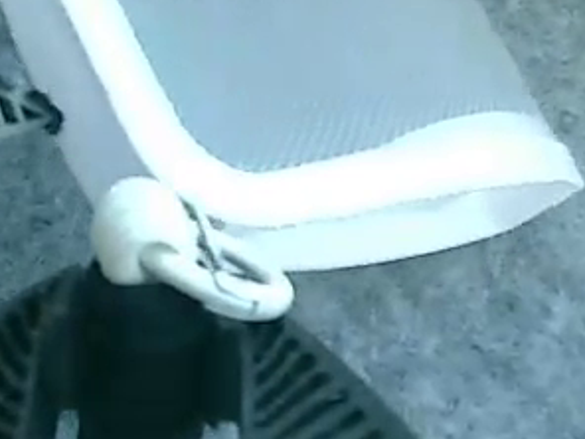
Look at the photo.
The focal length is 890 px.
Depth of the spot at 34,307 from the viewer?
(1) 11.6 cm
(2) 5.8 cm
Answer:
1
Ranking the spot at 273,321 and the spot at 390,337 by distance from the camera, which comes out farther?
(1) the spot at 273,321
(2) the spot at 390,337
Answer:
2
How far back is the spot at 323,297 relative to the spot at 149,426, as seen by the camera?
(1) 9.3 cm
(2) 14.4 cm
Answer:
1
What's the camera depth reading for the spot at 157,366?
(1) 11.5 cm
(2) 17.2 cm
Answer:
1
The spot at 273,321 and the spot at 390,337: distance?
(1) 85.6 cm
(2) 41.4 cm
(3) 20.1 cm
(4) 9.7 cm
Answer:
4
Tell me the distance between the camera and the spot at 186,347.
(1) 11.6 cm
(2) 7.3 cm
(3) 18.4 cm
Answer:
1
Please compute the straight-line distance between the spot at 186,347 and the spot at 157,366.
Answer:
0.5 cm.
